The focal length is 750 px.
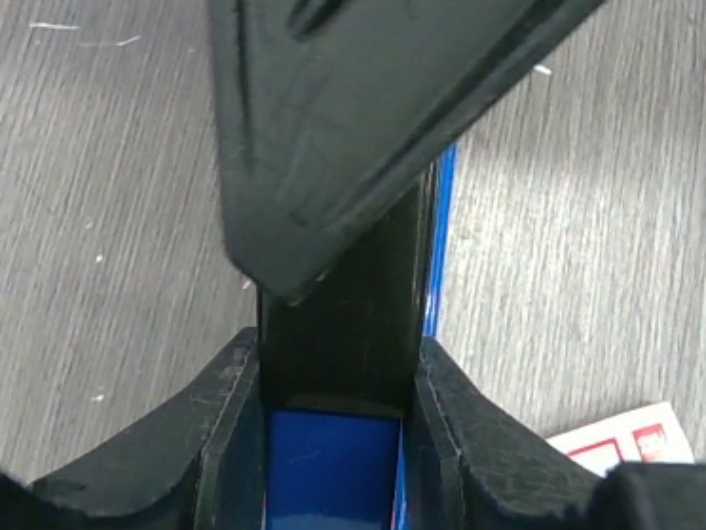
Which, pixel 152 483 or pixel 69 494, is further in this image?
pixel 152 483

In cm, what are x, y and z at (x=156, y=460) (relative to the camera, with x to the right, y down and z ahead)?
(-2.2, 2.2, 8.1)

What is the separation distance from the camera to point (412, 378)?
11.7 cm

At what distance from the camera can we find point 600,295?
24.6 cm

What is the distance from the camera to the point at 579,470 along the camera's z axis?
8.0 centimetres

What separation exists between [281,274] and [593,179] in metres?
0.182

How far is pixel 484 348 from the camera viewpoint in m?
0.240

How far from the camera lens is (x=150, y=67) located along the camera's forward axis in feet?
0.835

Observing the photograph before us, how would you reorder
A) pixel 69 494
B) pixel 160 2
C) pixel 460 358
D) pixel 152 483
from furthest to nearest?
pixel 160 2
pixel 460 358
pixel 152 483
pixel 69 494

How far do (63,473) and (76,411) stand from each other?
0.164 metres

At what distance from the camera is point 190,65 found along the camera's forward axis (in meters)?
0.256

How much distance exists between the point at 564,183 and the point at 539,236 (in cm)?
2.1

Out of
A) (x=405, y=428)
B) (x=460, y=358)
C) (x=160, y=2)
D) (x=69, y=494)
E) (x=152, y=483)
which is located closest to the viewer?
(x=69, y=494)

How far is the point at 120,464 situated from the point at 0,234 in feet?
0.610

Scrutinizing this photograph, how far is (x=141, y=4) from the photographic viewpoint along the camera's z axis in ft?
0.852

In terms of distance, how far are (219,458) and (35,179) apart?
0.192m

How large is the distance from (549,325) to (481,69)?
0.579 feet

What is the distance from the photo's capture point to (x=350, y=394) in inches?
4.72

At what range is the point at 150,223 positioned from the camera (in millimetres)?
243

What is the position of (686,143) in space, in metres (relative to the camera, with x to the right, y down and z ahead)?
(0.116, -0.042, 0.260)

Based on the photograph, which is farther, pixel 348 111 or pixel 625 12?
pixel 625 12

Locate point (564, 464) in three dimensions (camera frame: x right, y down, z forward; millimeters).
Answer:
(23, 22, 82)

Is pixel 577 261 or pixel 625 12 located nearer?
pixel 577 261
